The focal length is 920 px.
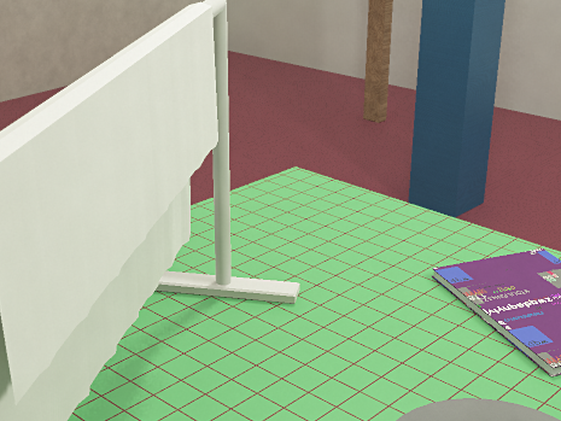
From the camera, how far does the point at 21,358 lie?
1.519 ft

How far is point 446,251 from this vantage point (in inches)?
42.43

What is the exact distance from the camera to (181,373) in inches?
32.81

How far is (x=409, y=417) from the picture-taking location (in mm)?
745

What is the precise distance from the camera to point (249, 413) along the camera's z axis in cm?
77.7

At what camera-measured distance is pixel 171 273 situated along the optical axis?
39.12 inches

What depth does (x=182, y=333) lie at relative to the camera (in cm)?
89.9

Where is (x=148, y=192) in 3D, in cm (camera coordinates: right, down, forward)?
(-9.4, -1.3, 65.4)

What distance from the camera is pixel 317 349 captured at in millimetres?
874

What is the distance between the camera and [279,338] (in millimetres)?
892

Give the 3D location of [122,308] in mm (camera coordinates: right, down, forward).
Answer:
(-121, 75, 702)
